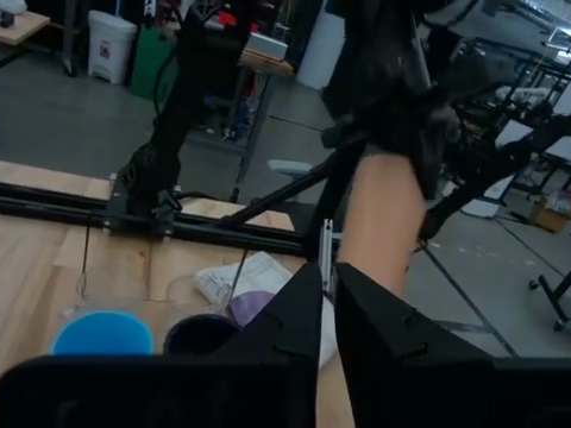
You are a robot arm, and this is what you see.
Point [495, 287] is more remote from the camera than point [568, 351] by 1.6ft.
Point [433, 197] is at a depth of 1.2ft.
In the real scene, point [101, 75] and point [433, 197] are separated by 15.2ft, point to point.
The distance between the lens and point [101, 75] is 13.9ft.
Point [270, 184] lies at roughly 10.3ft from the camera.
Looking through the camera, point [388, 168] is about 1.2ft away.
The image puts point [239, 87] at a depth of 11.3ft.
